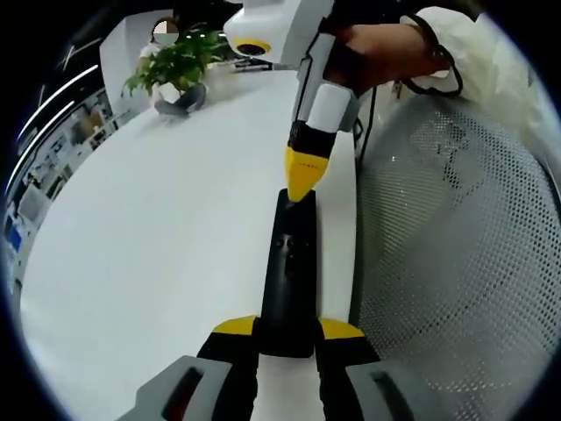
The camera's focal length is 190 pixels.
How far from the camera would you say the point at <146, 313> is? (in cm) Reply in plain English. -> Looks like 11.8 cm.
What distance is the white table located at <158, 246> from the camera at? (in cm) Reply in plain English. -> 16.1 cm from the camera.
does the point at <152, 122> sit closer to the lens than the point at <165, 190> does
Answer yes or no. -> no
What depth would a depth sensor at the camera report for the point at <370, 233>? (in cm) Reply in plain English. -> The camera is 17.8 cm from the point at <370, 233>.
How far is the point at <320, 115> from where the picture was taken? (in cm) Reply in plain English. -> Approximately 9.5 cm.
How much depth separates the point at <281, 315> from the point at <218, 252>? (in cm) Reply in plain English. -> 5.3 cm, approximately.
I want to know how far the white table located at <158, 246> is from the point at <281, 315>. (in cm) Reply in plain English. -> My estimate is 15.1 cm.
